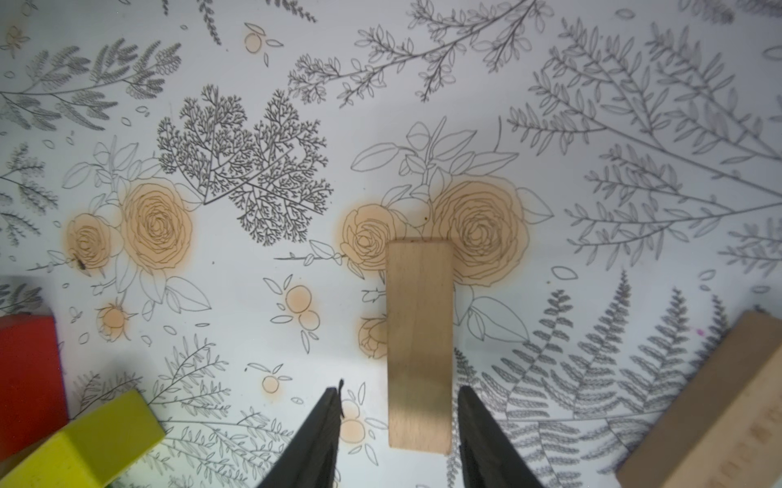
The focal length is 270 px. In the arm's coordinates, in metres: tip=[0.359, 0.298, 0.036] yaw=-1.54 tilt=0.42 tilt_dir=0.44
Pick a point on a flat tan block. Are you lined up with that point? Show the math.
Flat tan block: at (418, 338)
Spot straight below the gripper: (401, 385)
Error right in the image ~ 0.007 m
Error up in the image ~ 0.018 m
Image right, in the arm's axes = (cos(yaw), sin(yaw)) = (cos(-1.54), sin(-1.54)) = (0.031, -1.000)
Image up, in the arm's axes = (-sin(yaw), cos(yaw)) = (1.000, 0.031)
Move = error right * image right + error up * image up = 0.007 * (0.031, -1.000) + 0.018 * (1.000, 0.031) = (0.018, -0.006) m
New position = tip + move = (0.359, 0.298) + (0.018, -0.006) = (0.377, 0.292) m
Length of the move = sqrt(0.018**2 + (-0.006)**2) = 0.019 m
Lined up (within 0.02 m)? 0.019 < 0.02, so yes
